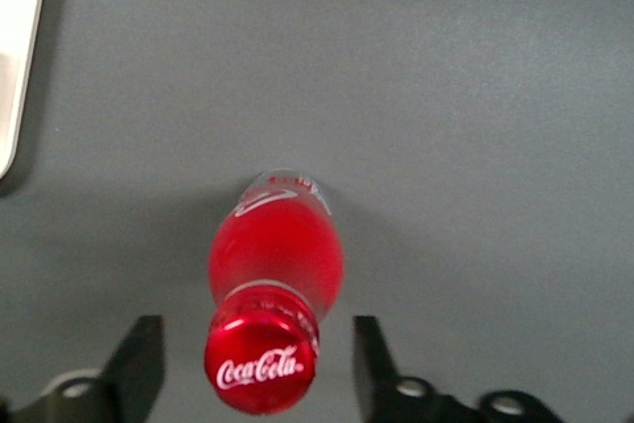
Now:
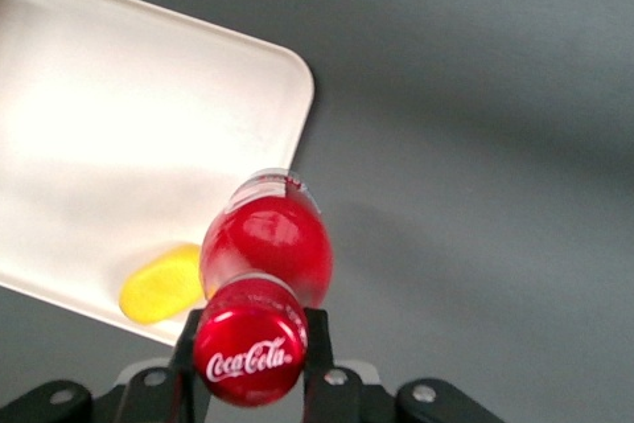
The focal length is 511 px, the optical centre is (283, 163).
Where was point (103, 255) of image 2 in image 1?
out of view
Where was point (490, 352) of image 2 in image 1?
[394, 157]
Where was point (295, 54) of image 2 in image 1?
out of view
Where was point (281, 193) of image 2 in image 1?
moved
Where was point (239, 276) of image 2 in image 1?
moved
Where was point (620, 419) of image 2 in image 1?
[588, 236]
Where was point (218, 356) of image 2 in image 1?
moved
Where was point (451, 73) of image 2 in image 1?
out of view
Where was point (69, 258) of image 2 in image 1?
out of view
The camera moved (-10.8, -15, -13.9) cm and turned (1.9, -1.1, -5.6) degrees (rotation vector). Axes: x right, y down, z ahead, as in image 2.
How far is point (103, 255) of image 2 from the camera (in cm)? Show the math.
Same point in image 1: out of view, so can't triangulate
Estimated depth ≈ 43.9 cm
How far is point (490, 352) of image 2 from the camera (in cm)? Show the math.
Same point in image 1: (394, 157)
Lens distortion: small
With the camera's turn undone = (394, 157) rotated by (-1.9, 1.1, 5.6) degrees = (404, 185)
Shift in y = 185 - 352 = -167 px
Pixels from centre = 185 - 163 = 22 px
Depth = (focal length * move down - pixels from centre * move ahead) / shift = (511 * (-15) - 22 * (-13.9)) / (-167) = (-7665 - (-305.8)) / (-167) = -7359.2 / (-167) = 44.1 cm
